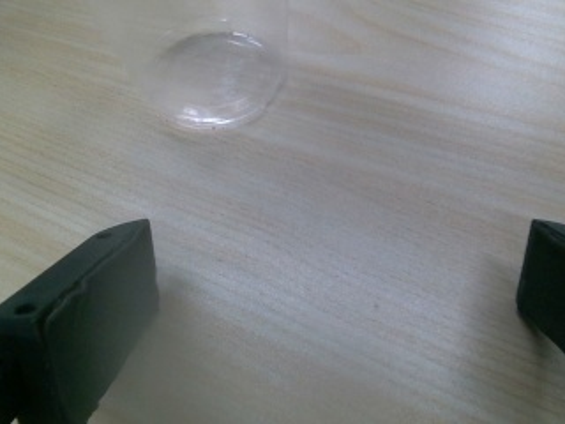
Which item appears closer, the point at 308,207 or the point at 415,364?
the point at 415,364

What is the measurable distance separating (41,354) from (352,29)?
0.16m

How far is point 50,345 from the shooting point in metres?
0.06

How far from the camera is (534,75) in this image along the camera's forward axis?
143mm

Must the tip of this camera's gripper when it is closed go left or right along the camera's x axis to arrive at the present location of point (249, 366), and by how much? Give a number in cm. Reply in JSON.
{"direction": "left", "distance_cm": 2.4}

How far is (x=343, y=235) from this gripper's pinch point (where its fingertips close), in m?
0.008

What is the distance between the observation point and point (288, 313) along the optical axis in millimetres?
110

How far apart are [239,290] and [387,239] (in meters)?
0.05

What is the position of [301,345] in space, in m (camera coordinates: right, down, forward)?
(0.005, 0.037, 0.106)

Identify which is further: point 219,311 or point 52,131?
point 52,131

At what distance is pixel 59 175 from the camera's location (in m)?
0.14

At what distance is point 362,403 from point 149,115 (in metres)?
0.12

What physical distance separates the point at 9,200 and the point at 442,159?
0.15 m

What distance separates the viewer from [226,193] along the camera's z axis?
0.420 feet

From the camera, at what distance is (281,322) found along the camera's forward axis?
0.11 metres

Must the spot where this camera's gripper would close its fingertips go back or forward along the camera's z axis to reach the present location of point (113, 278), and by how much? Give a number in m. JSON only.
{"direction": "back", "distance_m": 0.038}

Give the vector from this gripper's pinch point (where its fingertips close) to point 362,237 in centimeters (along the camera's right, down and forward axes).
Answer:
(1.0, 0.2, 0.6)

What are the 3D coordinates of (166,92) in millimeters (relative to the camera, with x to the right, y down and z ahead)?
(-44, -46, 150)

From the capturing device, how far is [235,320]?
0.11m

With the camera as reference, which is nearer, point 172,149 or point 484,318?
point 484,318

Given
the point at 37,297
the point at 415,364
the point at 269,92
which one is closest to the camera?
the point at 37,297

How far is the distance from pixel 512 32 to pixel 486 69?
26 mm

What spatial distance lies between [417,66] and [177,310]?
0.12 m

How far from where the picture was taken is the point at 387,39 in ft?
0.51

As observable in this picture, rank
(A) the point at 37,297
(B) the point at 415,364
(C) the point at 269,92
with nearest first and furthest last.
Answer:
(A) the point at 37,297, (B) the point at 415,364, (C) the point at 269,92

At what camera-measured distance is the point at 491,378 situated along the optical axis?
99 millimetres

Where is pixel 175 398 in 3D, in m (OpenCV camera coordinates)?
(-0.028, 0.049, 0.103)
